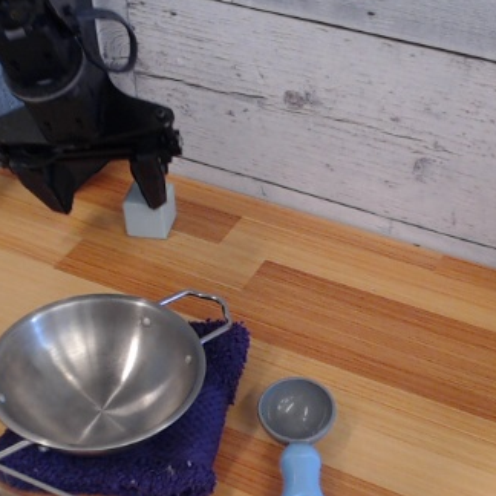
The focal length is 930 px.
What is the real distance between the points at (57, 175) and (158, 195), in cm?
5.9
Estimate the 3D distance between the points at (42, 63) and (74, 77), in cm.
1.7
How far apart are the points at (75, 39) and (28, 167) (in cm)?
9.0
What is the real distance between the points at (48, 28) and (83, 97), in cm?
4.9
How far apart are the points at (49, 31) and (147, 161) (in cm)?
9.4
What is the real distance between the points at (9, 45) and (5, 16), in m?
0.013
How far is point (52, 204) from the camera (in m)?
0.526
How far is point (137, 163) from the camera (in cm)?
48.5
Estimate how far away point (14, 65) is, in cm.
41.8
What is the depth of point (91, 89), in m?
0.459
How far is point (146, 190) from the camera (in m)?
0.510
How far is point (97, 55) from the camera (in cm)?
47.1
